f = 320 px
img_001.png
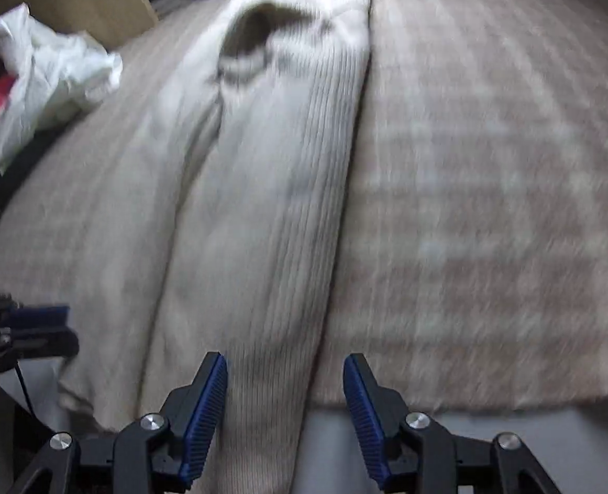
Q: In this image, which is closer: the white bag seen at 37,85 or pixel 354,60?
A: Pixel 354,60.
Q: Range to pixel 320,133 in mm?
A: 152 millimeters.
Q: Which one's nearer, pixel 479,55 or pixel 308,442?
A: Pixel 308,442.
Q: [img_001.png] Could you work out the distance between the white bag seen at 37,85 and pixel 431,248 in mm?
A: 516 millimeters.
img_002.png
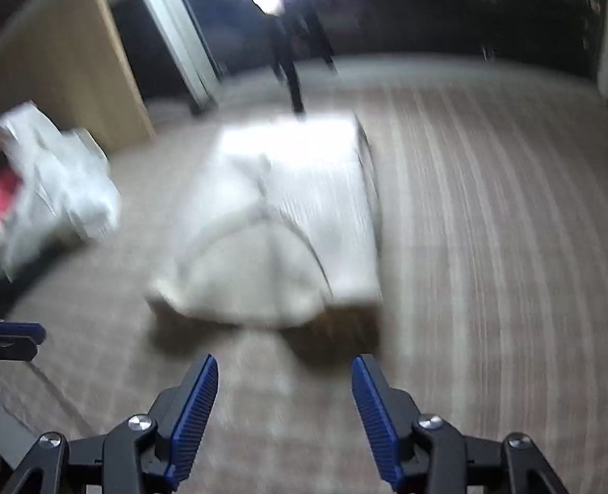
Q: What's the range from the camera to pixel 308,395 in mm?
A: 225 millimeters.
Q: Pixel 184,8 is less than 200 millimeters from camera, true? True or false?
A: False.
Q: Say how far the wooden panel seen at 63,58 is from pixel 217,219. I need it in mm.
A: 564 millimeters.
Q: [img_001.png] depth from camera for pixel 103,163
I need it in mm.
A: 251 millimeters.
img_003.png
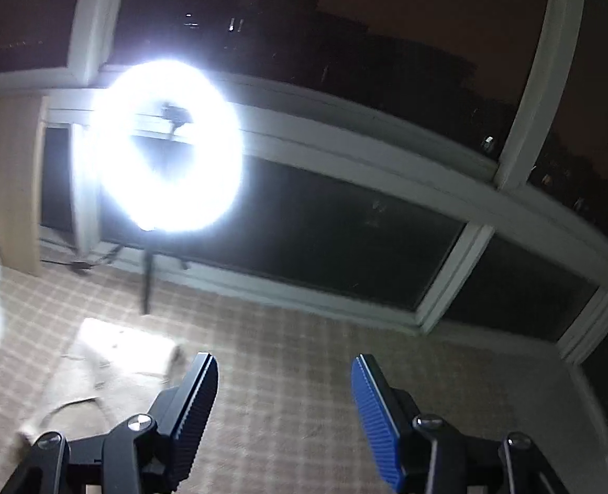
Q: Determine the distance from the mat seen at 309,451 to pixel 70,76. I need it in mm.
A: 805 millimeters.
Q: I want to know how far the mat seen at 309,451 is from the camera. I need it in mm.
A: 432 millimeters.
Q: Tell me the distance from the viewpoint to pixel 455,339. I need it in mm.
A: 770 millimeters.
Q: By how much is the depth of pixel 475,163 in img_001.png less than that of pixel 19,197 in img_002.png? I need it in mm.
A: 244 millimeters.
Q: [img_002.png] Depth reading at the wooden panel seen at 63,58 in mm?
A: 439 millimeters.
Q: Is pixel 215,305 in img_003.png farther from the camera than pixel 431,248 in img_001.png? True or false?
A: True.
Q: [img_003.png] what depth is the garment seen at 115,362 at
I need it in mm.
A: 411 millimeters.
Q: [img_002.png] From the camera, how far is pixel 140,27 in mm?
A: 483 millimeters.
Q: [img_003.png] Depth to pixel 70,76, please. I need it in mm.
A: 436 millimeters.
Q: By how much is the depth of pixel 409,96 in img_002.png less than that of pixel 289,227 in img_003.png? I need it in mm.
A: 225 millimeters.
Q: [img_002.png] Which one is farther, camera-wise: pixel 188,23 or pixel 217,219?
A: Pixel 188,23.
